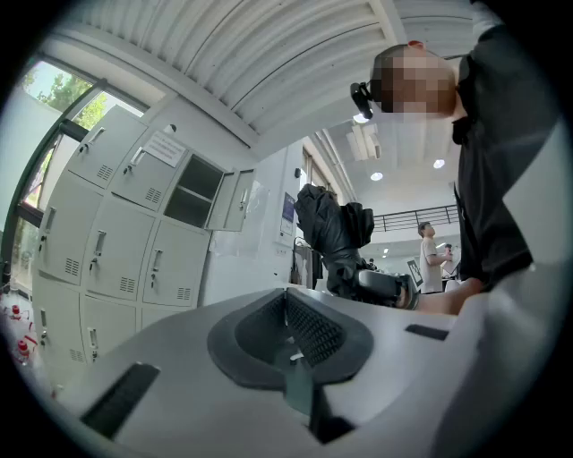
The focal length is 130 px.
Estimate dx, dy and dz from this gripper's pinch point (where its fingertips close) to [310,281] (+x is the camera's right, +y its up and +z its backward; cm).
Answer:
(38.2, -85.5, -199.2)

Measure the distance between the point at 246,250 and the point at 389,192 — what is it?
7286 millimetres

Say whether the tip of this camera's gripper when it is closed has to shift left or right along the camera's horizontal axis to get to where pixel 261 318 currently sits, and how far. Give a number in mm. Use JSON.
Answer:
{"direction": "left", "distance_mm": 24}

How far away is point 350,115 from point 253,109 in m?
1.140

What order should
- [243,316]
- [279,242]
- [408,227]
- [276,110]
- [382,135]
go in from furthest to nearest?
[408,227], [382,135], [279,242], [276,110], [243,316]

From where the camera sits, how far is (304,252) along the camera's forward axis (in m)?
2.310

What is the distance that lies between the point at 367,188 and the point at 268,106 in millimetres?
6510

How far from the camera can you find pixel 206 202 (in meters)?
0.829

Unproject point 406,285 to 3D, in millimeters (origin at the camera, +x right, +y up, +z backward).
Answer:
(205, -102, -173)

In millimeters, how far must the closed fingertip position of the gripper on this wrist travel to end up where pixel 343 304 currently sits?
44

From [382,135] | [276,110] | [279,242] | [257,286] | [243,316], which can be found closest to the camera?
[243,316]

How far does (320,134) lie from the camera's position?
12.346ft

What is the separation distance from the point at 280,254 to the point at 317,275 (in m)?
0.783

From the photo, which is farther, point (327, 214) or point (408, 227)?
point (408, 227)

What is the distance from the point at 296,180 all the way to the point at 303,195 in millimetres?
2653

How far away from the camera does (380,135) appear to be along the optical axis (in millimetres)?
3576

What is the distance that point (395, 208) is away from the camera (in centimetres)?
567.8

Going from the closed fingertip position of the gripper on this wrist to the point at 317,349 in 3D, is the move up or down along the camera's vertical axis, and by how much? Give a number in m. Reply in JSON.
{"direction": "down", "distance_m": 0.026}

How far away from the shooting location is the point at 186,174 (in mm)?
875

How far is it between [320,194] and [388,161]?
6.335 m

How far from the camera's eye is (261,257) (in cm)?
172.3

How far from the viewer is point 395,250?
5864 millimetres

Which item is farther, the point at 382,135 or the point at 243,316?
the point at 382,135

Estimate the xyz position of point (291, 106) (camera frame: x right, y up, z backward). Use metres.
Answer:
(0.058, 1.402, -1.264)

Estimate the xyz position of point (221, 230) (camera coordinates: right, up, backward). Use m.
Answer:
(-0.361, -0.024, -0.710)

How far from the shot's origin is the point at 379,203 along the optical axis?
6221 millimetres

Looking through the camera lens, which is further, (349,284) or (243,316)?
(349,284)
